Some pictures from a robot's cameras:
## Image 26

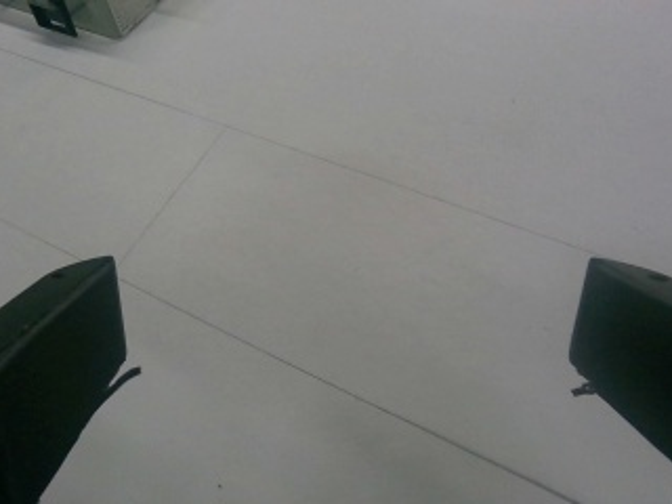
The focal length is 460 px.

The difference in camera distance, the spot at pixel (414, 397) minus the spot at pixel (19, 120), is -6.4 cm.
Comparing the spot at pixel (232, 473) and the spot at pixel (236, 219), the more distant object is the spot at pixel (236, 219).
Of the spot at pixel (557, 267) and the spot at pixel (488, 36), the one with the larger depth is the spot at pixel (488, 36).
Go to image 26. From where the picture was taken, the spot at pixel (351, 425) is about 16.0 cm away.
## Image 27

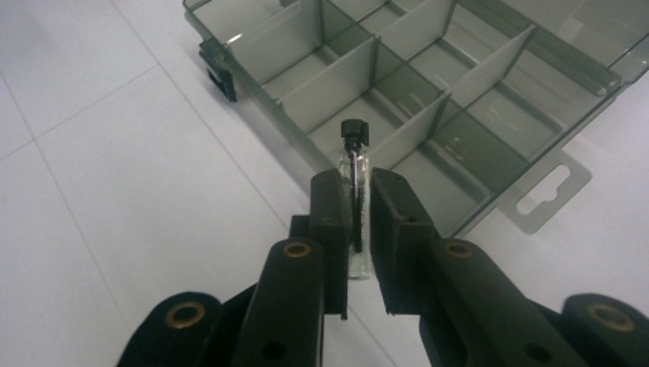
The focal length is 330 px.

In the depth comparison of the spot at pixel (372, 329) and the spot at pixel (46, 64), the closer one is the spot at pixel (372, 329).
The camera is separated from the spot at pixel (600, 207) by 17.1 cm.
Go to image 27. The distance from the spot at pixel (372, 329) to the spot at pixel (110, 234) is 14.9 cm.
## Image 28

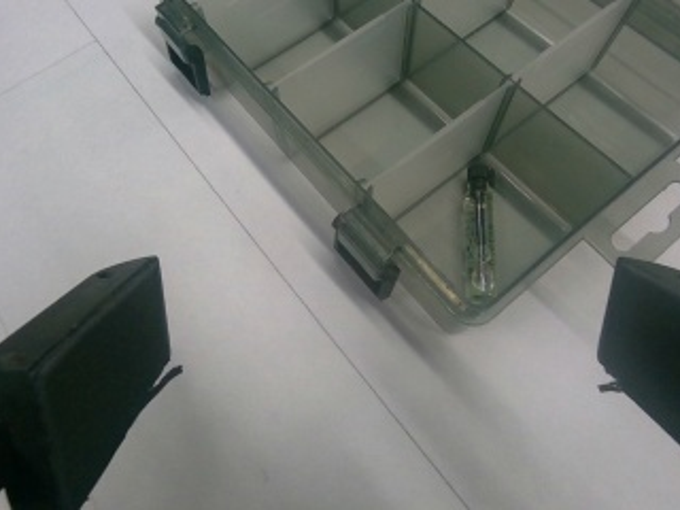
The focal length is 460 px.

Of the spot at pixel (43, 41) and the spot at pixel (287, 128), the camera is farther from the spot at pixel (43, 41).
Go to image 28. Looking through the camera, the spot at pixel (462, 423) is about 15.1 cm away.
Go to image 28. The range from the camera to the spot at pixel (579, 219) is 16.4 cm.
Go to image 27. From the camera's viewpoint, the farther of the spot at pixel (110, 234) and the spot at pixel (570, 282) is the spot at pixel (110, 234).
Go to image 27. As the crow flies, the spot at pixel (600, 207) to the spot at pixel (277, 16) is 19.9 cm.
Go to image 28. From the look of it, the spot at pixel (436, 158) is 15.4 cm from the camera.
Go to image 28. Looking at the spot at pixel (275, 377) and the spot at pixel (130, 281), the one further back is the spot at pixel (275, 377).
